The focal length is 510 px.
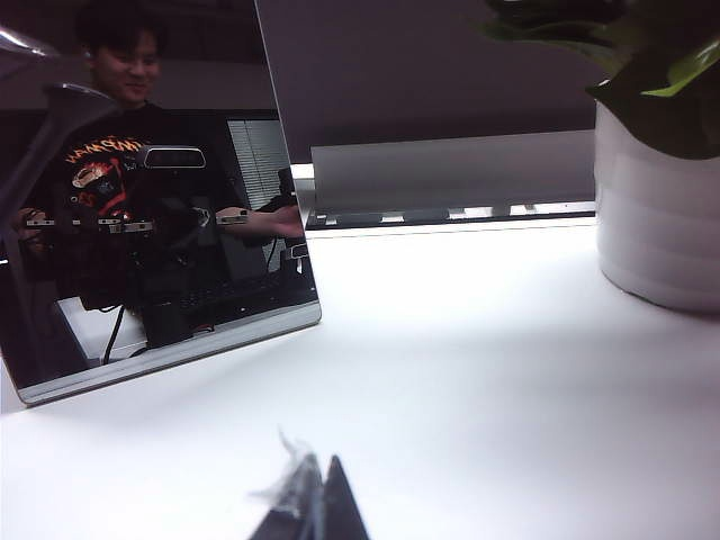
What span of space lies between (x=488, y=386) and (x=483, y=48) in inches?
13.73

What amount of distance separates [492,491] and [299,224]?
0.668 feet

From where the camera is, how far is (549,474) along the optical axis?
0.25 m

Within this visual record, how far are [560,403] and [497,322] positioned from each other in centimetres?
8.2

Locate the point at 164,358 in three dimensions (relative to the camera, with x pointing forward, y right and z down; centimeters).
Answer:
(33.3, -13.3, 5.6)

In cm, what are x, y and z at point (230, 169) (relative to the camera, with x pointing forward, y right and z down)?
(32.4, -8.8, -6.5)

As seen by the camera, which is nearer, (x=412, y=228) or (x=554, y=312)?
(x=554, y=312)

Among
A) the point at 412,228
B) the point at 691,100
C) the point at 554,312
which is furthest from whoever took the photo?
the point at 412,228

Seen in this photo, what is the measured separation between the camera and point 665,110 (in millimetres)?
226

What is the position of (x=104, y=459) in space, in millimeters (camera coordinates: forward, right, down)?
(275, -142, 101)

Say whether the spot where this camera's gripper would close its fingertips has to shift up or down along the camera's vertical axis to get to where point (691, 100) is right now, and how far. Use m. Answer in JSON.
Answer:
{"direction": "up", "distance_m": 0.111}

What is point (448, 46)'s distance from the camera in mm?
501

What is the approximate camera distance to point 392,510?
238 mm

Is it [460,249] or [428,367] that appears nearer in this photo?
[428,367]

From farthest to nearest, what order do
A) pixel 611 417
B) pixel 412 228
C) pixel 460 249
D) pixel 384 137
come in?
pixel 384 137 → pixel 412 228 → pixel 460 249 → pixel 611 417

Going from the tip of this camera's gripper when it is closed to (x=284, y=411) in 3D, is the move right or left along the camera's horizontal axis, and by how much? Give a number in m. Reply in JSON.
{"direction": "left", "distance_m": 0.041}

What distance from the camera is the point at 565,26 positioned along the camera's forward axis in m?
0.25

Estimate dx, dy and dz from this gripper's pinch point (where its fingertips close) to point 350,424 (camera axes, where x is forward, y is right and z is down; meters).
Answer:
(0.191, -0.001, 0.048)

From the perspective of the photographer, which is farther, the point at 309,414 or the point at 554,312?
the point at 554,312

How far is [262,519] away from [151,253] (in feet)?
0.56

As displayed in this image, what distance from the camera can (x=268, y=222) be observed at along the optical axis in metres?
0.34

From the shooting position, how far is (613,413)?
0.28 meters

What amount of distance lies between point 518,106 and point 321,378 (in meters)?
0.36

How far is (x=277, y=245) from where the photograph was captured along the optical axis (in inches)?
13.67

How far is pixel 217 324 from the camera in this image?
1.122 feet

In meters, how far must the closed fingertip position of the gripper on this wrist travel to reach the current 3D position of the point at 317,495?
0.17

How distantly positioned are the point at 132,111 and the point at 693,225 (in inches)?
13.45
